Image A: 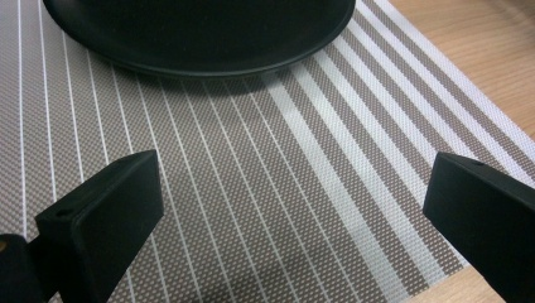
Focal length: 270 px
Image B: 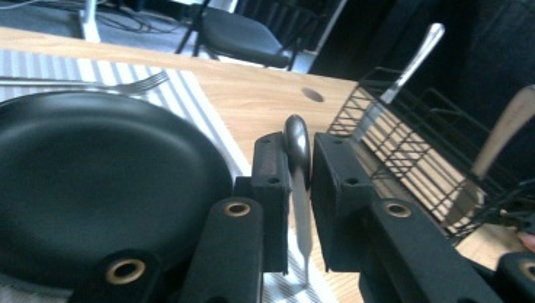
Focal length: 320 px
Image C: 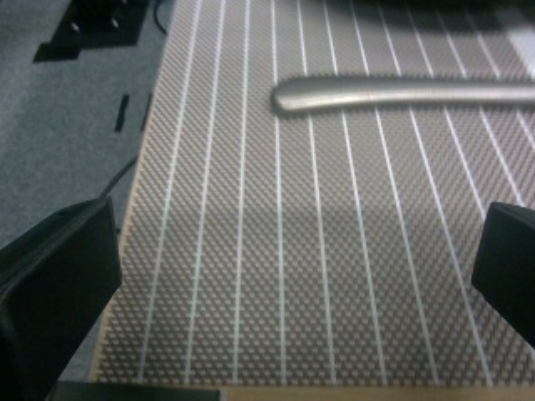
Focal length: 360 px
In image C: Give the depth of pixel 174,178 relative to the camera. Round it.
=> 13 centimetres
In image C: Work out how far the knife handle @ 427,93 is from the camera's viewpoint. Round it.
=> 14 centimetres
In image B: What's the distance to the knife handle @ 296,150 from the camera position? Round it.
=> 10 centimetres
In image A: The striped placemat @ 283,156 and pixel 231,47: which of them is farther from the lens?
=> Pixel 231,47
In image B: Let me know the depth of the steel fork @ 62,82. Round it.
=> 35 centimetres
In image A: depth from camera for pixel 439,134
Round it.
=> 18 centimetres
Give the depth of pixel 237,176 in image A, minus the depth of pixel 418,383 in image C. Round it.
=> 6 centimetres
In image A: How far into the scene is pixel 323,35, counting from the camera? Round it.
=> 17 centimetres
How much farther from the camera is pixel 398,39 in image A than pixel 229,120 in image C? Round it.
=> 8 centimetres
